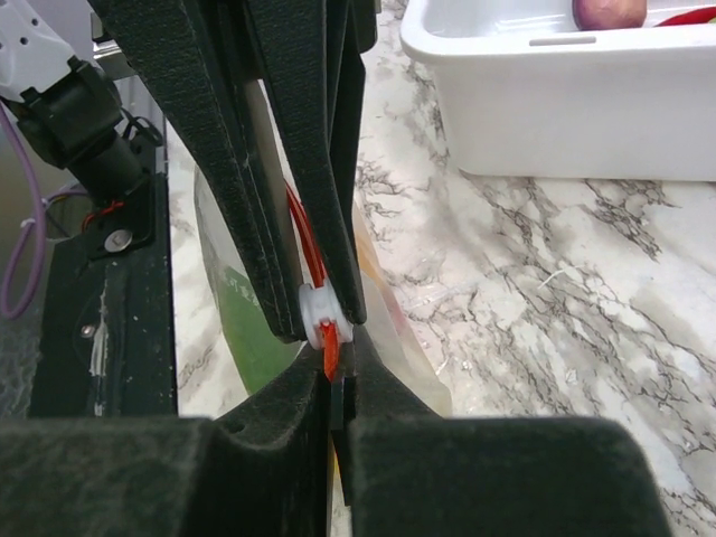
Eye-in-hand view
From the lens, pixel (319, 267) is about 10.6 cm away.
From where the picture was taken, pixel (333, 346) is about 11.2 cm away.
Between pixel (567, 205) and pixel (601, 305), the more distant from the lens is pixel (567, 205).
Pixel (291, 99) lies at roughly 8.9 cm from the camera.
